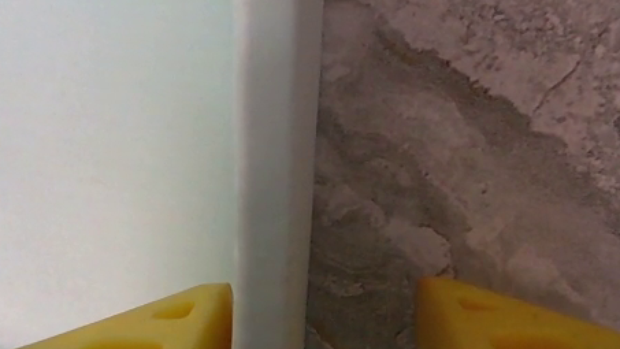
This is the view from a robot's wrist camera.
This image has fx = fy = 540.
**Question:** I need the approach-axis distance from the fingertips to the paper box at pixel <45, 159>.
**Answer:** 2.7 cm

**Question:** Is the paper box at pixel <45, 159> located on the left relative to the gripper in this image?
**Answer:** Yes

